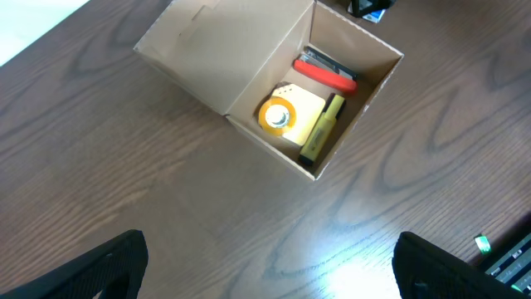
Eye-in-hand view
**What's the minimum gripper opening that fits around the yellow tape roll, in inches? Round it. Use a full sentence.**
The estimated width of the yellow tape roll is 2 inches.

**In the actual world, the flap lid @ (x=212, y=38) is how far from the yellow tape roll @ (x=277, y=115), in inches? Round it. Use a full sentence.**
The 3D distance between the flap lid @ (x=212, y=38) and the yellow tape roll @ (x=277, y=115) comes to 5 inches.

